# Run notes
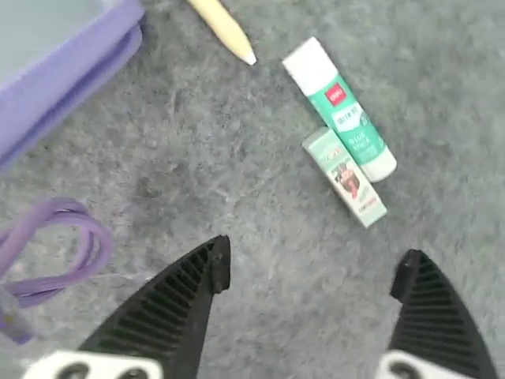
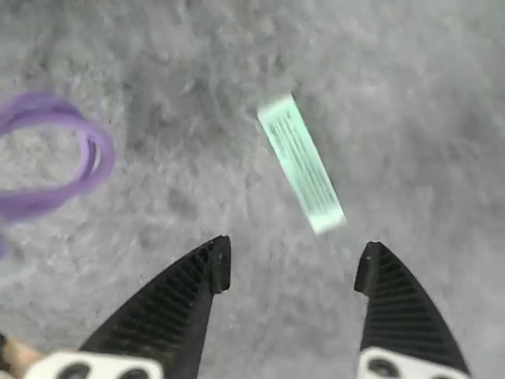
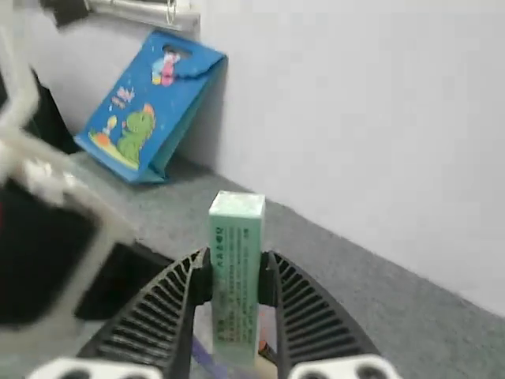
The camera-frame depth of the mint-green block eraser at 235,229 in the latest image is 0.114 m.
